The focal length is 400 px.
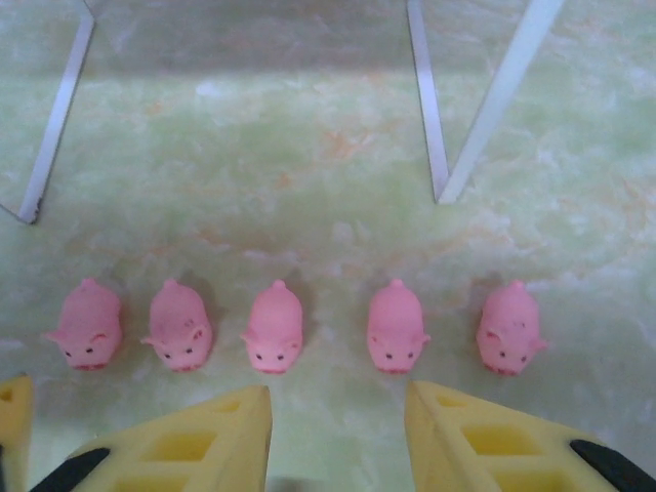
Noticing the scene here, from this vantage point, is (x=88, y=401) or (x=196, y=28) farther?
(x=196, y=28)

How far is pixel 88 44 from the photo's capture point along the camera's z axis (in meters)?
0.333

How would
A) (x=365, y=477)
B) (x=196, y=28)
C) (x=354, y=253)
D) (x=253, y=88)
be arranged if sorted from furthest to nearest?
(x=196, y=28) > (x=253, y=88) > (x=354, y=253) > (x=365, y=477)

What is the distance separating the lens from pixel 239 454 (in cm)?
6.5

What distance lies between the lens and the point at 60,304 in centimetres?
24.3

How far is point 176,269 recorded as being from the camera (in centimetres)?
25.3

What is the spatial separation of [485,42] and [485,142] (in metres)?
0.182

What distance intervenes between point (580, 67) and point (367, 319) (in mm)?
274

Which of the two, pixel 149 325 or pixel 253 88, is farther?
pixel 253 88

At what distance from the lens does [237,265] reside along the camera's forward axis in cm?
25.3

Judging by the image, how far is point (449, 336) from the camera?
235 millimetres

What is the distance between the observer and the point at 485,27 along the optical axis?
0.339 metres

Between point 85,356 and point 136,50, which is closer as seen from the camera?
point 85,356

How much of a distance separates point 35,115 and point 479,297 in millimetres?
349

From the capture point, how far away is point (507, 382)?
0.224 metres

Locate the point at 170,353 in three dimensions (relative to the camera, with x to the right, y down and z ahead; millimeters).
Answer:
(-84, 56, 209)

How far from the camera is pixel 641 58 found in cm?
32.4

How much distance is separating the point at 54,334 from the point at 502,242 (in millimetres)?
269

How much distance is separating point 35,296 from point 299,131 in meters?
0.205

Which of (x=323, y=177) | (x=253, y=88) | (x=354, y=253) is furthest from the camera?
(x=253, y=88)

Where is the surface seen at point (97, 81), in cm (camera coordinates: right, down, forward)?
(-18.7, -13.2, 31.7)

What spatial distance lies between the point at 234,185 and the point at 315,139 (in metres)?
0.068

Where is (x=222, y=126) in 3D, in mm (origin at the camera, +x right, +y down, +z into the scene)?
(-81, -90, 297)
